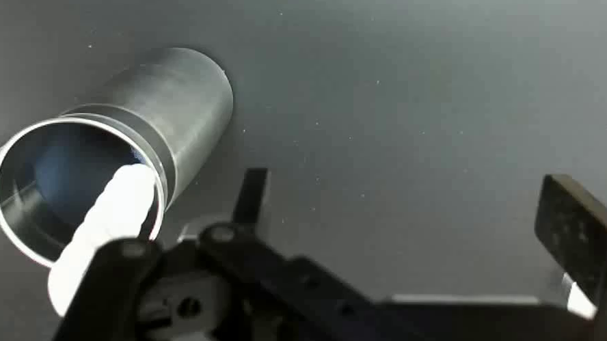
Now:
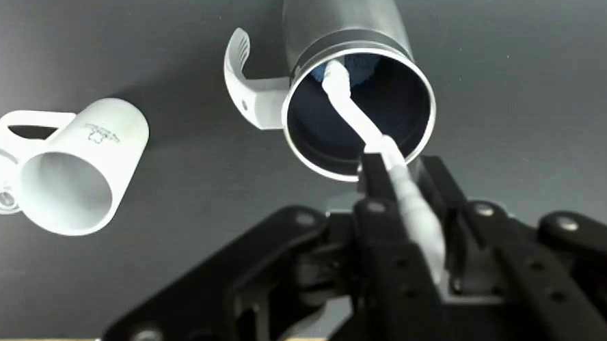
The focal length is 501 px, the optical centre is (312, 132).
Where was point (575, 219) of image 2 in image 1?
on the gripper
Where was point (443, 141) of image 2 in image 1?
hidden
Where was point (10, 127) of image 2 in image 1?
out of view
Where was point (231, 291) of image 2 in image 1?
on the gripper
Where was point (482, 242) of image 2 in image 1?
on the gripper
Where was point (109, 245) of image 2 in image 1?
out of view
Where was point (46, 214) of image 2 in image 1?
out of view
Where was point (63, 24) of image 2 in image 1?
out of view
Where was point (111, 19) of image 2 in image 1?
out of view
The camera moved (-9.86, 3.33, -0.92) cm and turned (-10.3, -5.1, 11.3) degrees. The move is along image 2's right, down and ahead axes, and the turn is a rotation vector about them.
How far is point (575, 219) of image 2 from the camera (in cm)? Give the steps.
Same point in image 1: it moves with the camera, so can't triangulate
Depth ≈ 12.2 cm
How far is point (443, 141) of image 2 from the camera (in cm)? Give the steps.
Same point in image 1: hidden, so can't triangulate
Depth ≈ 54.5 cm
